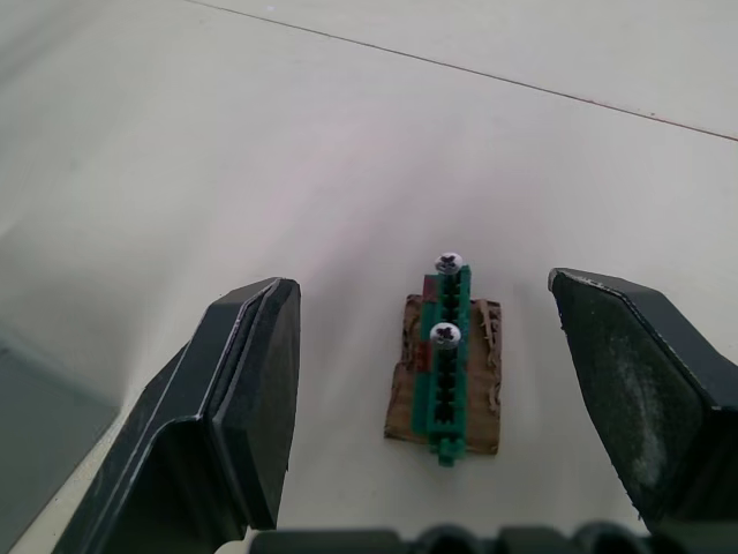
Input: From where this photo was taken, how far away is the point at x=503, y=406 in inches?
Output: about 4.3 inches
Input: Does the camera see the point at x=659, y=390 from a shorter distance than the small green screw holder at x=445, y=352?
Output: yep
Input: I'd like to know the distance between the point at x=503, y=406 and the small green screw holder at x=445, y=352. Give it in inches.
Output: about 0.8 inches
Input: Would the point at x=113, y=398 be more than 3 inches from the camera in this shot?
Output: yep
